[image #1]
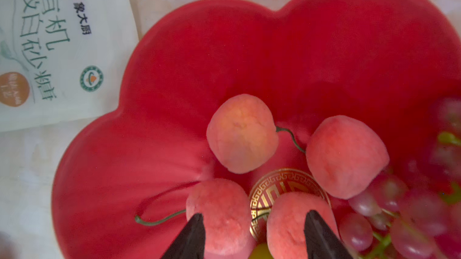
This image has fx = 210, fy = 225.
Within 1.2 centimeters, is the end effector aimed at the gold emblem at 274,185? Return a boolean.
False

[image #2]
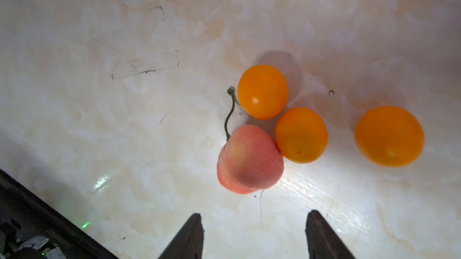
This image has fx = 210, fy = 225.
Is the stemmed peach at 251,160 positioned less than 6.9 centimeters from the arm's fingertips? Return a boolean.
True

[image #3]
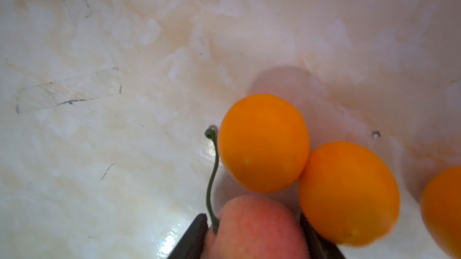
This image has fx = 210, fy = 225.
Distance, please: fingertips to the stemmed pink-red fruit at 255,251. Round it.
3 centimeters.

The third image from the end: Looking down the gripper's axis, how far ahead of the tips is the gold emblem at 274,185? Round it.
4 centimeters.

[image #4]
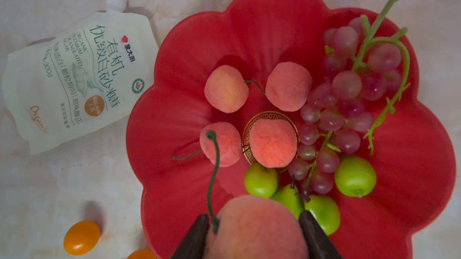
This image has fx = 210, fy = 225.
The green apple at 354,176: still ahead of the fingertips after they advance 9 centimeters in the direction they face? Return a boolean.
False

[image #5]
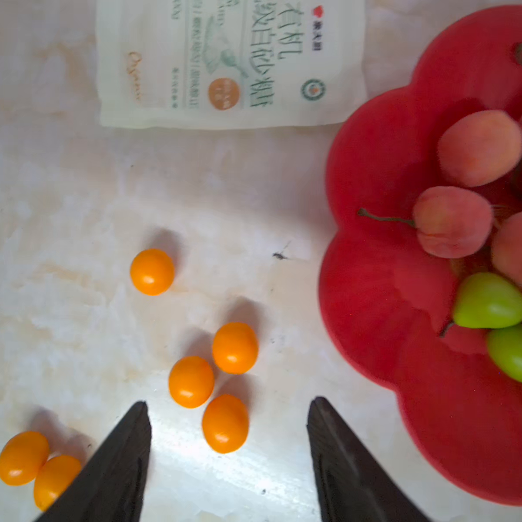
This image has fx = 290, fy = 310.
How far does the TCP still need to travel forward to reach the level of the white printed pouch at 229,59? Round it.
21 centimeters.

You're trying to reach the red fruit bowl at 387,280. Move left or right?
Right.

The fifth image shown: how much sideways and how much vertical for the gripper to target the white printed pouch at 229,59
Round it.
0 centimeters right; 11 centimeters up.

